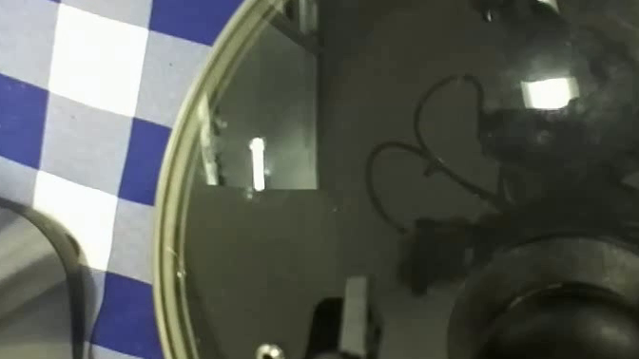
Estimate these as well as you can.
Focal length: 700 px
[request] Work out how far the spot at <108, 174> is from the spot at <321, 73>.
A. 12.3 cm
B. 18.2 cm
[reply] B
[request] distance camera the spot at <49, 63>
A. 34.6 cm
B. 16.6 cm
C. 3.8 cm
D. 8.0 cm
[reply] A
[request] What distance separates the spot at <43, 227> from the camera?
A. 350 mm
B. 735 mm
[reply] A
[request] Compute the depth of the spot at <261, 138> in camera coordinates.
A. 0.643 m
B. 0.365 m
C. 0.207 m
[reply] C
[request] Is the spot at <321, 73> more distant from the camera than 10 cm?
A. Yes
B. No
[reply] A
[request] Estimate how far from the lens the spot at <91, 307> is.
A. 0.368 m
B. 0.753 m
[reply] A
